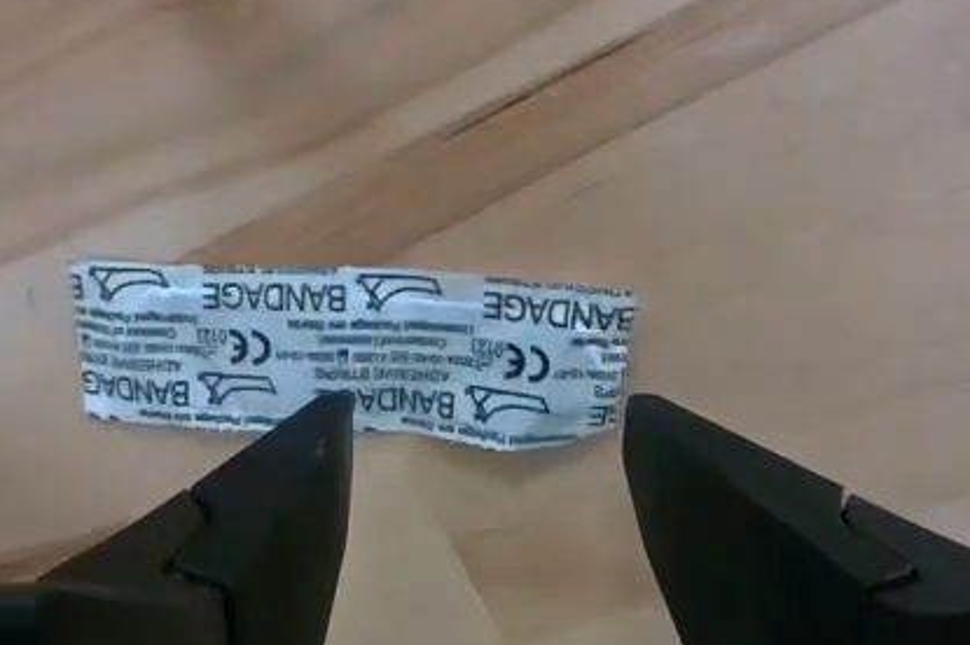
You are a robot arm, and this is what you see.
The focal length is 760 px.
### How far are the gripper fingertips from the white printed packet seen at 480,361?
1.3 centimetres.

